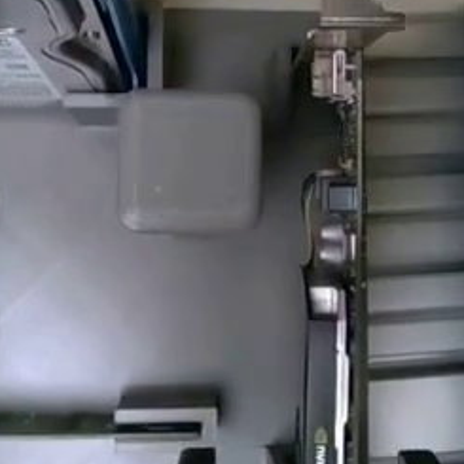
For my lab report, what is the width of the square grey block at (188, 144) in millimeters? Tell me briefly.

Probably around 28 millimeters.

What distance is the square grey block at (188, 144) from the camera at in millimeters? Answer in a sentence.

I'd estimate 147 millimeters.

